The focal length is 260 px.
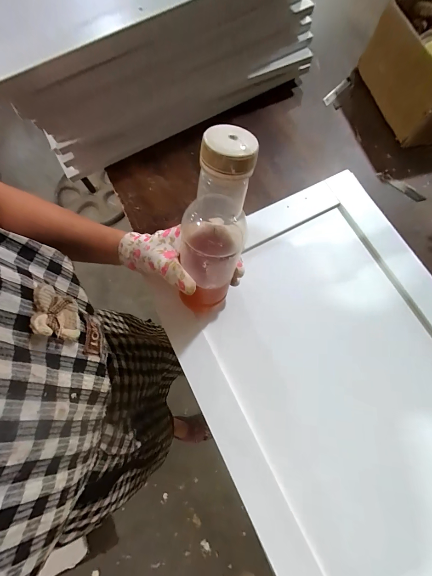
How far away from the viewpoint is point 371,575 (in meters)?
0.271

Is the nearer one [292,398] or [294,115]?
[292,398]

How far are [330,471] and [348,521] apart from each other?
1.91 inches

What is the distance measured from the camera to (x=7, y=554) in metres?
0.161

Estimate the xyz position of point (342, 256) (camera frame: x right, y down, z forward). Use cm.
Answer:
(17.8, -4.4, 36.1)

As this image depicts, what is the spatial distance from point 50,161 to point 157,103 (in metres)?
1.291

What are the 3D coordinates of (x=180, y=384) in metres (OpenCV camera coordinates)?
(-0.155, 0.420, 1.118)

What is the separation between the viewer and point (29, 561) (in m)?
0.178

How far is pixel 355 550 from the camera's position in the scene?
0.284 m

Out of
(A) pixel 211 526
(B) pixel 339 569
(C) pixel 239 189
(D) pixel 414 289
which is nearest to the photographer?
(C) pixel 239 189

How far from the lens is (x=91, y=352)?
236 mm

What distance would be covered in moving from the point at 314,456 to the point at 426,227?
0.460 metres

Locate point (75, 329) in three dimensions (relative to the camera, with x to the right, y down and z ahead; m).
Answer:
(-0.124, 0.036, 0.226)

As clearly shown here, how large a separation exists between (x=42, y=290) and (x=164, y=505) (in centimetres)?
119.4

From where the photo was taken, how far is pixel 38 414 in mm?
181

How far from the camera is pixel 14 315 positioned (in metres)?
0.191

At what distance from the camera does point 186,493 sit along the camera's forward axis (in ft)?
3.339

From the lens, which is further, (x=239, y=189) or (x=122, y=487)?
(x=122, y=487)

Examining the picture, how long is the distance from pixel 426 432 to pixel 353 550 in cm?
15.5

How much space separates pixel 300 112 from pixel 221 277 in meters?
0.491

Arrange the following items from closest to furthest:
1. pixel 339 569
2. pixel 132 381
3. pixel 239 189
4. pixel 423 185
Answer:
pixel 239 189, pixel 339 569, pixel 132 381, pixel 423 185

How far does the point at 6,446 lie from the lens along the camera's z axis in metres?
0.159

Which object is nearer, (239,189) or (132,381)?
(239,189)
